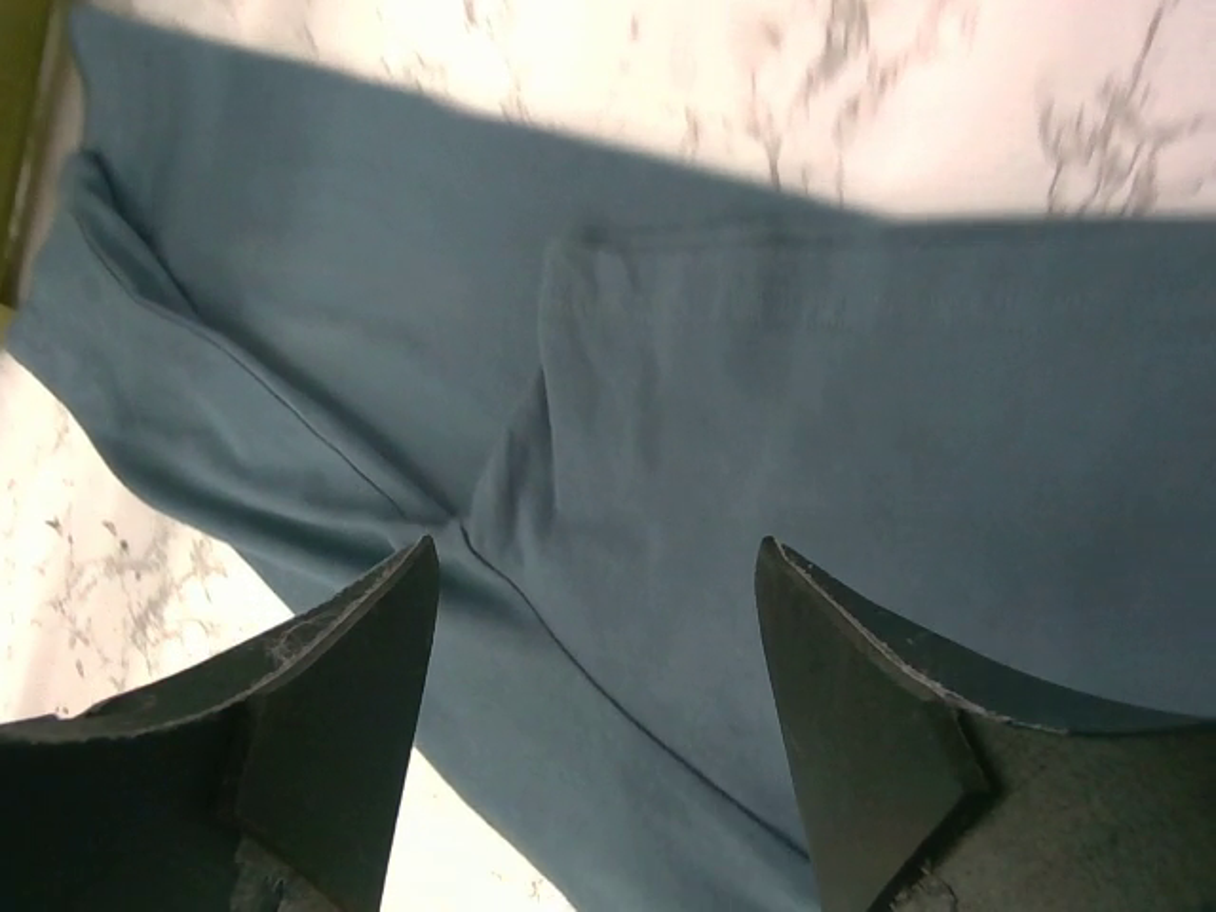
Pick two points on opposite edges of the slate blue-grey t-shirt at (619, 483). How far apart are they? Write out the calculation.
Real size ≈ 24.3 cm
Edge pixels: (546, 872), (679, 170)
Apparent size = sqrt((679 - 546)^2 + (872 - 170)^2) = 714 px
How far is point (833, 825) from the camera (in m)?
0.102
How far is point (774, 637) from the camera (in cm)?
13.6
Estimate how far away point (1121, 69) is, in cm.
17.6
